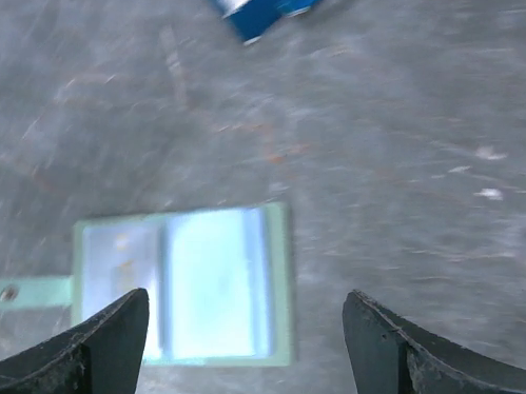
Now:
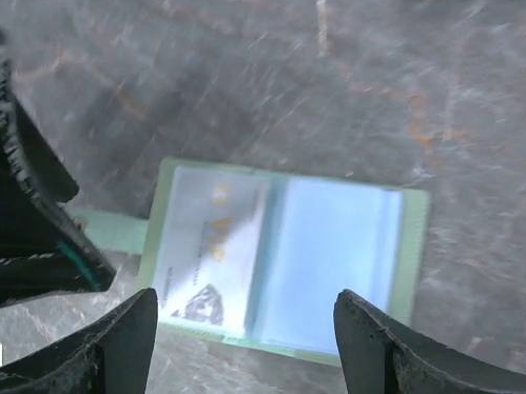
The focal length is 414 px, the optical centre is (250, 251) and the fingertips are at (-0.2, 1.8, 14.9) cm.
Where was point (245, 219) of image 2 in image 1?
[142, 259]
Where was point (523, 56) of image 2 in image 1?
[340, 72]
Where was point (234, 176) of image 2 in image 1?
[129, 224]
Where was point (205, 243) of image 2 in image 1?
[115, 286]
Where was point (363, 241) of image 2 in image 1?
[236, 257]
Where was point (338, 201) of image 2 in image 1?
[212, 227]
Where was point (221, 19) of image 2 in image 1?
[102, 99]
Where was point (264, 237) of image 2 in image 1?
[160, 271]
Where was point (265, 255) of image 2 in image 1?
[164, 286]
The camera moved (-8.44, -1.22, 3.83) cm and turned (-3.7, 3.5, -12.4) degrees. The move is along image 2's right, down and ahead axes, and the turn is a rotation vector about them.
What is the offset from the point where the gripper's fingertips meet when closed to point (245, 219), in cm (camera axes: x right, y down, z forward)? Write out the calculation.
Same point in image 1: (142, 259)
Lens distortion: small
Corrected for the turn = (142, 259) rotated by (3.7, -3.5, 12.4) degrees = (118, 206)
Shift in x = 118 - 245 = -127 px
Pixels from centre = 118 - 250 = -132 px
Depth = (focal length * move right - pixels from centre * move ahead) / shift = (414 * (-8.44) - (-132) * 3.83) / (-127) = (-3494.16 - (-505.56)) / (-127) = -2988.6 / (-127) = 23.5 cm
Right of the camera = (x - centre x) * depth / focal length = (245 - 250) * 23.5 / 414 = -0.3 cm
Down from the camera = (y - centre y) * depth / focal length = (219 - 251) * 23.5 / 414 = -1.8 cm
Offset = (right, down, depth) - fingertips = (-0.3, -1.8, 23.5) - (-0.2, 1.8, 14.9) = (-0.1, -3.6, 8.6) cm
If I closed now, would that point be between the fingertips? no
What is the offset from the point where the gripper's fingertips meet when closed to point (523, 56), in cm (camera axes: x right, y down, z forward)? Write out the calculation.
Same point in image 1: (340, 72)
Lens distortion: small
Corrected for the turn = (340, 72) rotated by (3.7, -3.5, 12.4) degrees = (356, 64)
Shift in x = 356 - 523 = -167 px
Pixels from centre = 356 - 250 = 106 px
Depth = (focal length * move right - pixels from centre * move ahead) / shift = (414 * (-8.44) - 106 * 3.83) / (-167) = (-3494.16 - 405.98) / (-167) = -3900.14 / (-167) = 23.4 cm
Right of the camera: about 15.6 cm
Down from the camera: about -11.2 cm
Offset = (right, down, depth) - fingertips = (15.6, -11.2, 23.4) - (-0.2, 1.8, 14.9) = (15.8, -13.0, 8.5) cm
If I closed now, would that point be between the fingertips? no
